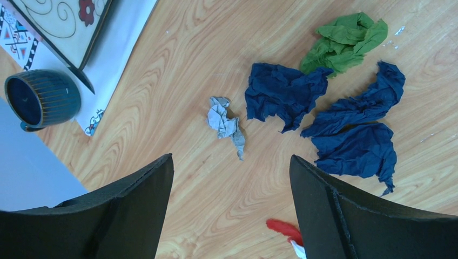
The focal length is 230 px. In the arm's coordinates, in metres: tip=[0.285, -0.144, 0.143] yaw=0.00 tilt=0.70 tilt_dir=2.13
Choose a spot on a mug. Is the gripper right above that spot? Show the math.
Mug: pixel (43, 97)
Where the gripper would land: (276, 116)
Gap right in the picture ≈ -0.316 m
Gap up in the picture ≈ 0.004 m
Picture right, in the arm's axes = (cos(yaw), sin(yaw)) = (cos(0.00), sin(0.00)) = (1.000, 0.000)
Picture up, in the arm's axes = (-sin(yaw), cos(yaw)) = (0.000, 1.000)
Move = gap right · picture right + gap up · picture up = -0.316 · (1.000, 0.000) + 0.004 · (0.000, 1.000) = (-0.316, 0.004) m
New position = tip + move = (0.285, -0.144) + (-0.316, 0.004) = (-0.031, -0.140) m
Distance to move = √((-0.316)² + 0.004²) = 0.316 m
Lined up (within 0.02 m)? 0.316 ≥ 0.02, so no
